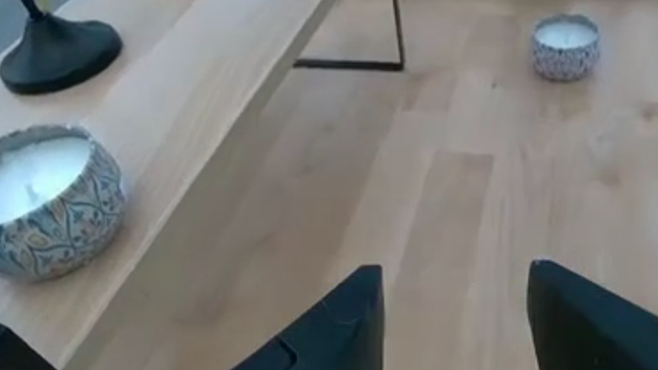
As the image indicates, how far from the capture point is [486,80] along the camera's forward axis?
51.6 centimetres

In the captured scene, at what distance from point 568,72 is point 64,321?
43.0 cm

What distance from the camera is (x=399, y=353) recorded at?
0.344 m

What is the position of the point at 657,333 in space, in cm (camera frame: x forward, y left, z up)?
(7.0, -4.2, -1.9)

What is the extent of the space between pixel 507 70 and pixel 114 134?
1.183 feet

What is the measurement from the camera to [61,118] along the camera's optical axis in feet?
1.061

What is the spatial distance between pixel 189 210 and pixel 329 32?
41.3 cm

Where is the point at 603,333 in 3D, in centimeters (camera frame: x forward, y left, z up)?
(7.1, -3.6, -1.9)

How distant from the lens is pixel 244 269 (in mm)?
418

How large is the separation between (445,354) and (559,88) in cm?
27.6

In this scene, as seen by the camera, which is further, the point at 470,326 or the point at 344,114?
the point at 344,114

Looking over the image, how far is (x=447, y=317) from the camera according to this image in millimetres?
354

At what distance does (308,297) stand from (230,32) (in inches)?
6.94

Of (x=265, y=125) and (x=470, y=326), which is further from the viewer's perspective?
(x=265, y=125)

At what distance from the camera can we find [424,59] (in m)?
0.561

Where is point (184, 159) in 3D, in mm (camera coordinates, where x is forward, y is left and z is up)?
(277, 66, 12)

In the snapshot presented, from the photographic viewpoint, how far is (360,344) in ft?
0.251

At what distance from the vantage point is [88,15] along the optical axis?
41.1 centimetres

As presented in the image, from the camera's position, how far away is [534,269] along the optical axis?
10.1 centimetres

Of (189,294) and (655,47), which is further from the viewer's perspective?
(655,47)

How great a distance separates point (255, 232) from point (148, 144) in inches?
6.44

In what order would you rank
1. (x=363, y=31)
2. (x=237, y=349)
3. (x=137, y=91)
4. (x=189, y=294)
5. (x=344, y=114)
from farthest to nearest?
(x=363, y=31), (x=344, y=114), (x=189, y=294), (x=237, y=349), (x=137, y=91)

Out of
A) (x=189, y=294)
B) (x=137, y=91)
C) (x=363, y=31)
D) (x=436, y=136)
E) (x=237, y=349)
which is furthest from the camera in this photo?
(x=363, y=31)
